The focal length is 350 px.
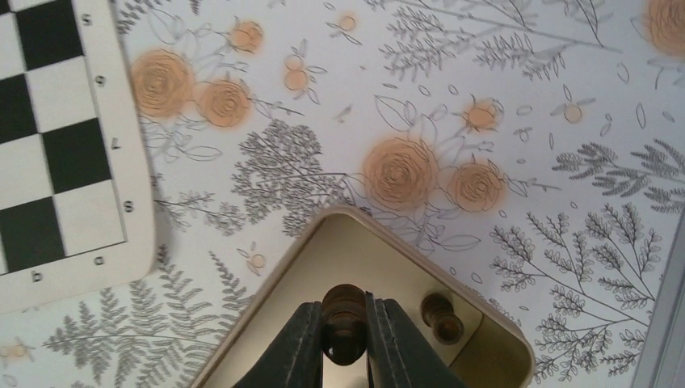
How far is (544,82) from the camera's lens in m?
0.185

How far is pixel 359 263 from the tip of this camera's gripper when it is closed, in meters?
0.092

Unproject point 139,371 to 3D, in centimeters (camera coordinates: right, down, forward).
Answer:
(-11.5, 9.8, 19.3)

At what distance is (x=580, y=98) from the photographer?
0.184 meters

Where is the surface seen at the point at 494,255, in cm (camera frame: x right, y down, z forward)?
(8.0, 3.1, 18.4)

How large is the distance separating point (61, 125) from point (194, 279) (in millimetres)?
118

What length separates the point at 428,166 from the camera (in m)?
0.188

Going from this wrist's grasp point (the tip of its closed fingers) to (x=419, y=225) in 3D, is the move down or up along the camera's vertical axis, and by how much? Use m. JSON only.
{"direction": "up", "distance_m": 0.019}

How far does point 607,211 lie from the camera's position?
182 mm

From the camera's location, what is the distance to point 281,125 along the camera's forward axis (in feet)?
0.632

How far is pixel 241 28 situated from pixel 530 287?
21.3 centimetres

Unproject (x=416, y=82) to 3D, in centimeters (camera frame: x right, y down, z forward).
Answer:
(4.0, -6.2, 18.9)

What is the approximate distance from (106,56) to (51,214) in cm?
9.7

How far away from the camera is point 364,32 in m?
0.191

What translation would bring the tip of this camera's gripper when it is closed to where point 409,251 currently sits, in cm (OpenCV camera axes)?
(3.3, -0.5, 8.6)

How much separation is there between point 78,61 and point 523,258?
27.4cm

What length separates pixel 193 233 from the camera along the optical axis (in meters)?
0.194

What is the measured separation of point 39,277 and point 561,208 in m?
0.293

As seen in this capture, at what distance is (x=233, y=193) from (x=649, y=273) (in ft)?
0.741

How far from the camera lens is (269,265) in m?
0.191

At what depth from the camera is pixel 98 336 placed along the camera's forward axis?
0.641ft

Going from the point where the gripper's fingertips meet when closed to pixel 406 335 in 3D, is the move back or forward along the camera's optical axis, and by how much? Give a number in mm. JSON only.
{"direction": "back", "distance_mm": 25}
